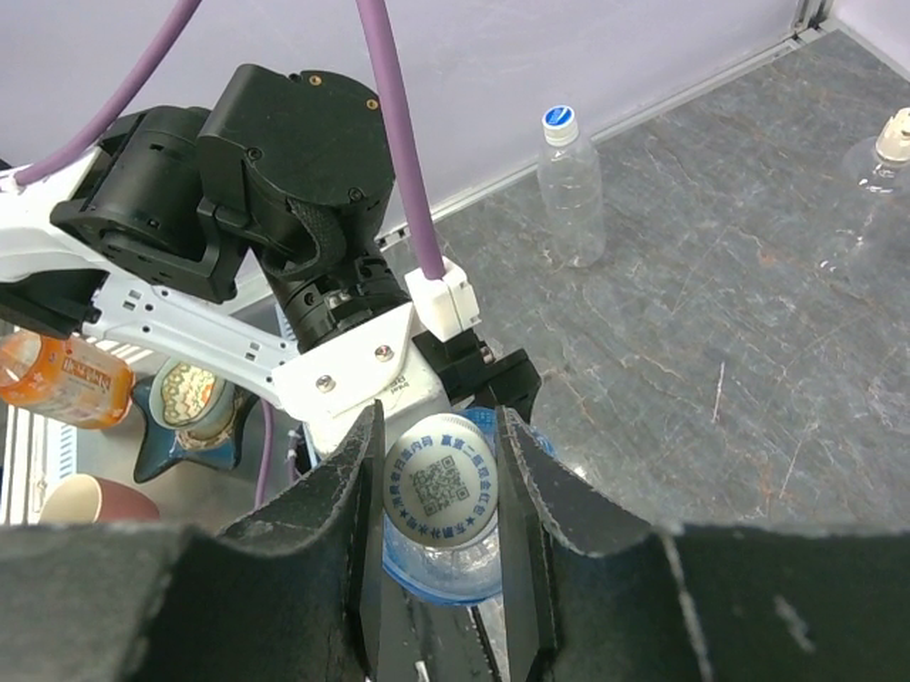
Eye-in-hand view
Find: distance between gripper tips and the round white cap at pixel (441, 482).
~24 mm
